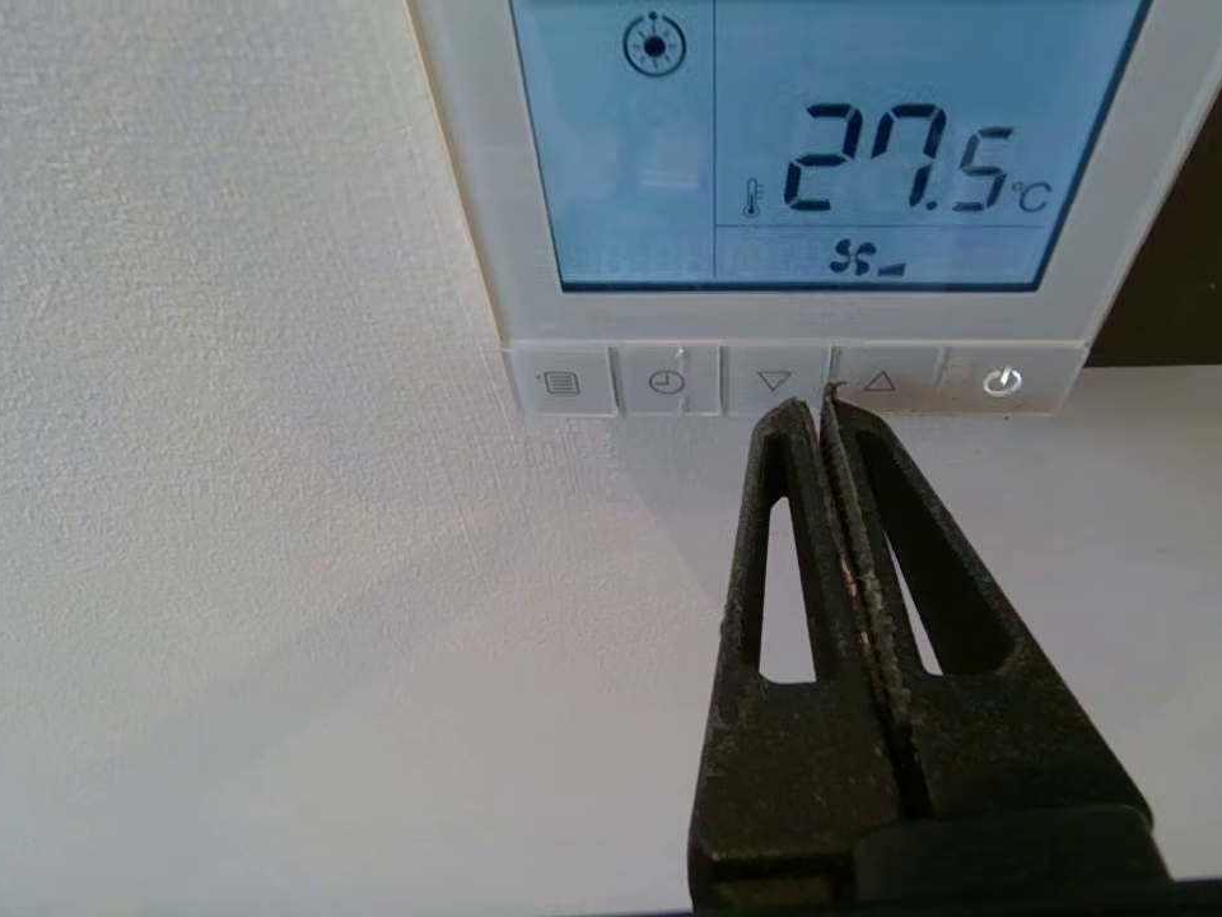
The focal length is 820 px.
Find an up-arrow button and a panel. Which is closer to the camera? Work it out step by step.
Up-arrow button: pixel (880, 381), depth ≈ 11.9 cm
Panel: pixel (481, 191), depth ≈ 9.5 cm
Depths: 9.5 < 11.9
Closer to the camera: panel
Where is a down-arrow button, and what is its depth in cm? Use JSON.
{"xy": [774, 381], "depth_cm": 11.9}
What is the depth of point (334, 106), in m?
0.110
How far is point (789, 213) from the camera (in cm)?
9.8
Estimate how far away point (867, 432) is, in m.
0.114
